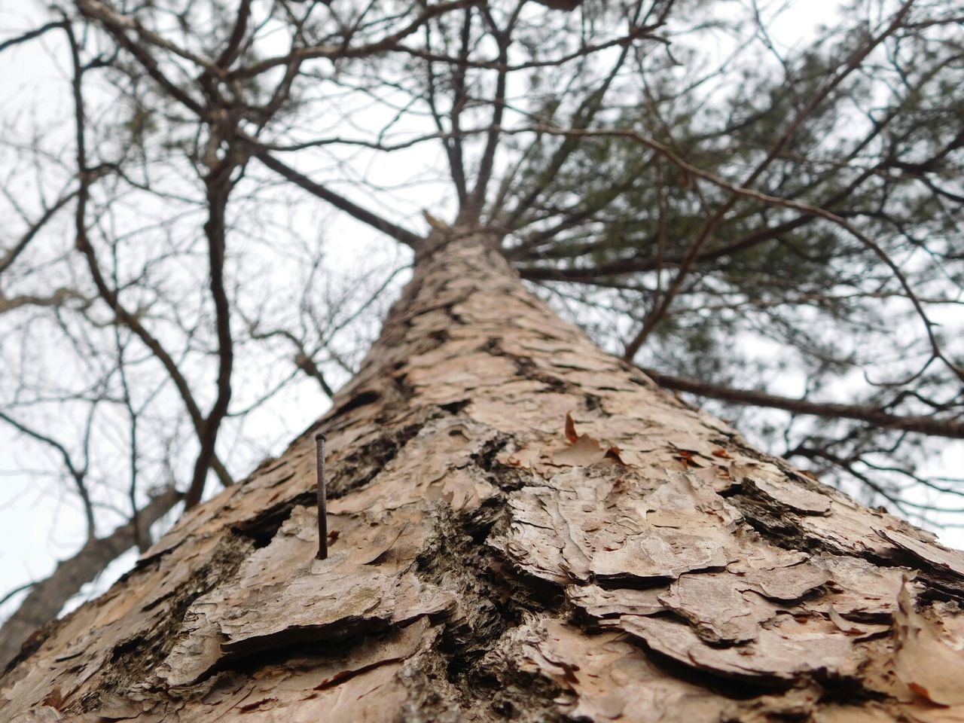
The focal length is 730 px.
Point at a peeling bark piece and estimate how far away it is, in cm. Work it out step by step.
Pixel: (303, 596)
Edge pixels: (161, 666), (419, 542)
Span in pixels = sqrt((419 - 161)^2 + (666 - 542)^2) = 286 px
Real span: about 8.8 cm
Distance = focal length * real span / span in pixels = 730 * 8.8 / 286 = 22.5 cm
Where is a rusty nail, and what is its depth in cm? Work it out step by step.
Pixel: (322, 498)
Edge pixels: (320, 432), (323, 559)
Span in pixels = sqrt((323 - 320)^2 + (559 - 432)^2) = 127 px
Real span: about 4.4 cm
Distance = focal length * real span / span in pixels = 730 * 4.4 / 127 = 25.3 cm
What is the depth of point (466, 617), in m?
0.21
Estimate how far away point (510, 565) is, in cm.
22.5
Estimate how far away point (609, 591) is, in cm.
20.6
